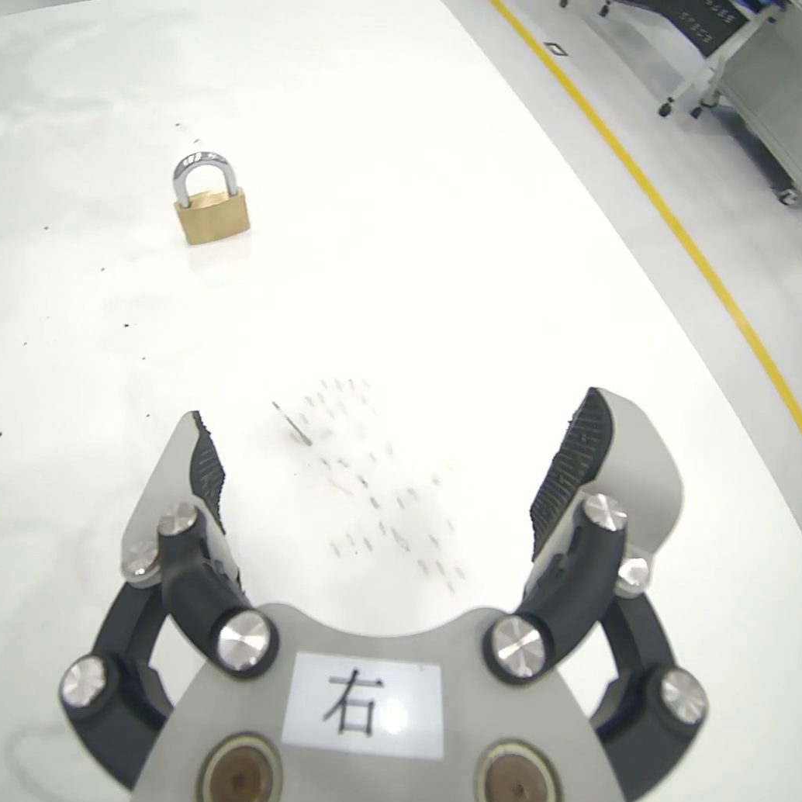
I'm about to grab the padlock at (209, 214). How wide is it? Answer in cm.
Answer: ~4.2 centimeters.
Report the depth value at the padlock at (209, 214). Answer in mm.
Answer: ~240 millimeters.
